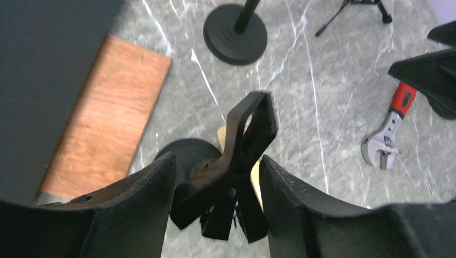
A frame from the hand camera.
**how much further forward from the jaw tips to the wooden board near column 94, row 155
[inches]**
Measured along the approach axis, the fingertips are short of the wooden board near column 94, row 155 by 3.0 inches.

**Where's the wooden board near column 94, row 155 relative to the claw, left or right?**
To line up with the wooden board near column 94, row 155, the gripper must shift left.

